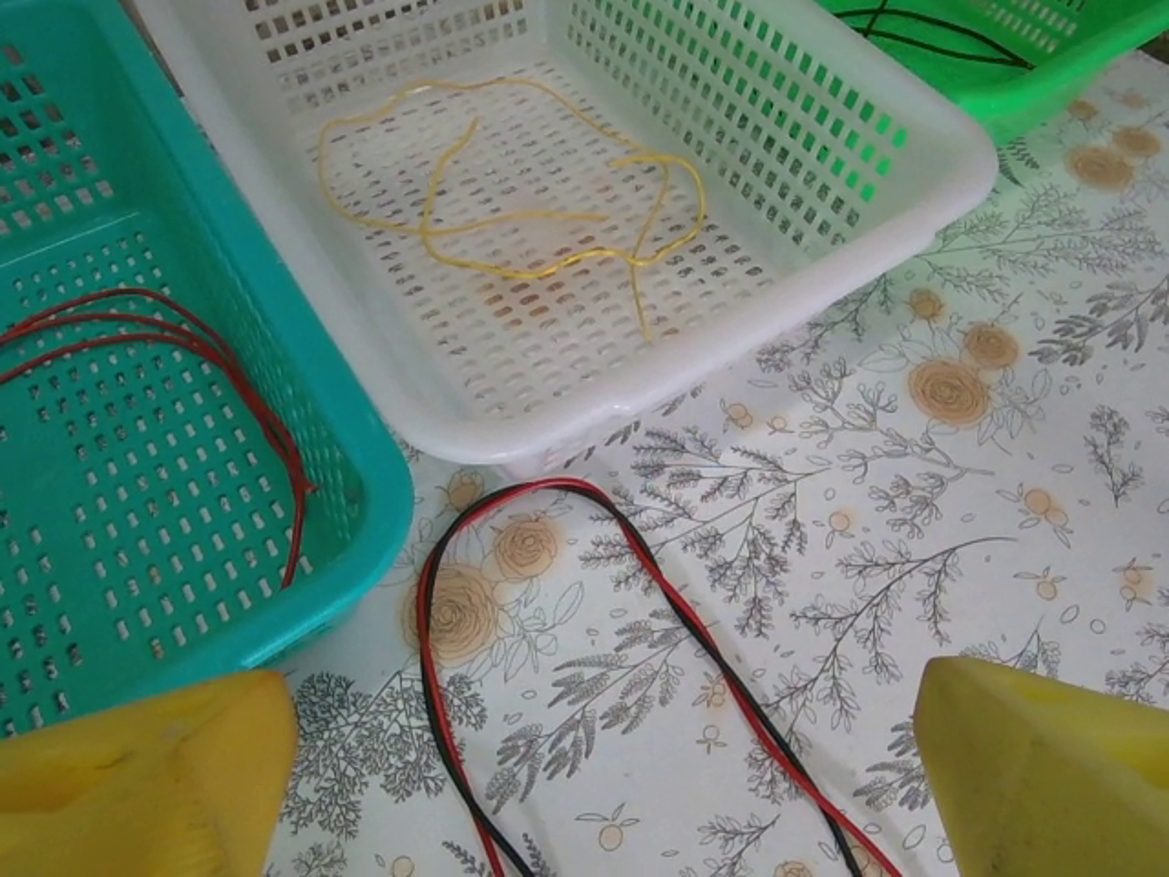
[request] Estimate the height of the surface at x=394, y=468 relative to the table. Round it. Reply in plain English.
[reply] Its height is 4 in.
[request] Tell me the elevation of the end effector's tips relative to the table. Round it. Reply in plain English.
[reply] I'd estimate 8 in.
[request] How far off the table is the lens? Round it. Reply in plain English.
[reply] It's 11 in up.
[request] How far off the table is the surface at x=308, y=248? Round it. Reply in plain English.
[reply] Its height is 4 in.
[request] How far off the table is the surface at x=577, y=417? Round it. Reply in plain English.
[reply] It's 4 in up.
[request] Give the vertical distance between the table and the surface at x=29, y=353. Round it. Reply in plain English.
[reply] It's 0 in up.
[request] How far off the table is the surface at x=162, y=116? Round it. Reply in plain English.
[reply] It's 4 in up.
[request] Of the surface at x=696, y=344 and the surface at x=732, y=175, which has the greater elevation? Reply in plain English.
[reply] It's the surface at x=696, y=344.
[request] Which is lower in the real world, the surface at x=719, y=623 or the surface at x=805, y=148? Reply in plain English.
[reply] The surface at x=719, y=623 is lower.
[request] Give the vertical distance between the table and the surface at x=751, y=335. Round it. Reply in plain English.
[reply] It's 4 in up.
